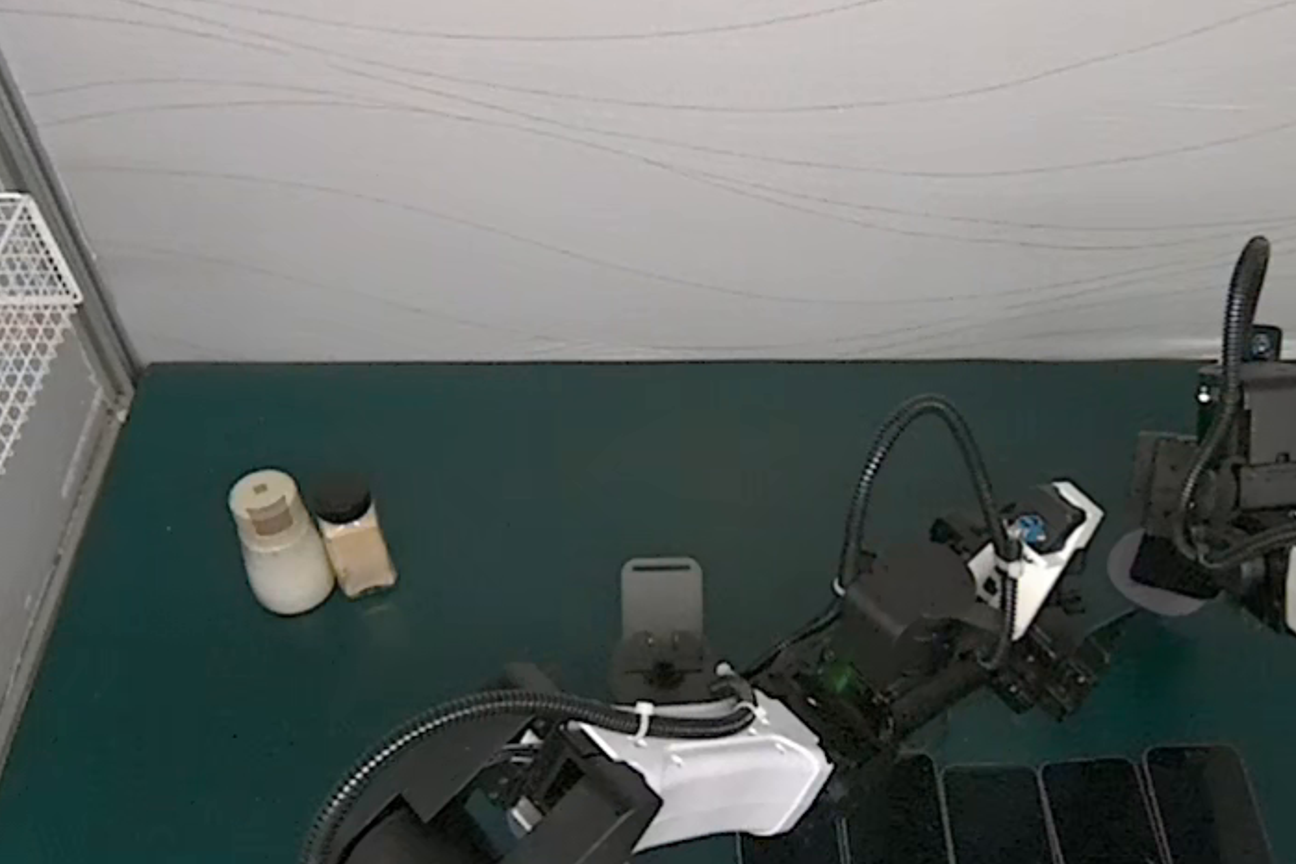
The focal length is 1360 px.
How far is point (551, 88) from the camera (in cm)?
105.3
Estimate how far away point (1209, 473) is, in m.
0.78
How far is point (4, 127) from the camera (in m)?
1.04
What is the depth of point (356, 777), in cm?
51.2
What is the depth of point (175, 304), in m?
1.25
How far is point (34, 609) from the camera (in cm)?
112.3
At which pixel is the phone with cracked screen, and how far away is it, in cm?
(1104, 820), 94.6 cm
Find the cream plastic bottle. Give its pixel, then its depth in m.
(290, 570), 1.051 m
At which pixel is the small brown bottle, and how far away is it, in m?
(349, 520), 1.013 m
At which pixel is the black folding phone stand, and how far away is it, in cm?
(889, 607), 72.1 cm
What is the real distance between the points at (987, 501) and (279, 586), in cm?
57.5
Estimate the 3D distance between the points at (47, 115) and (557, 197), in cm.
40.0
